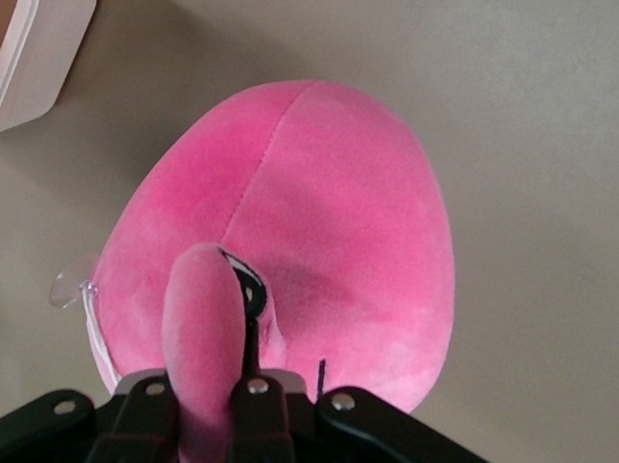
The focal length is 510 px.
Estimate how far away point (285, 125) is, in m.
0.20
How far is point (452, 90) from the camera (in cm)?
46.0
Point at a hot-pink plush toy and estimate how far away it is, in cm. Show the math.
Location: (300, 181)
Opposite edges: (91, 327), (444, 212)
Apparent span = sqrt((444 - 91)**2 + (327 - 212)**2) = 371 px
Real span ~ 14.2 cm
Distance = focal length * real span / apparent span = 510 * 14.2 / 371 = 19.5 cm
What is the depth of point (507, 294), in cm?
49.0
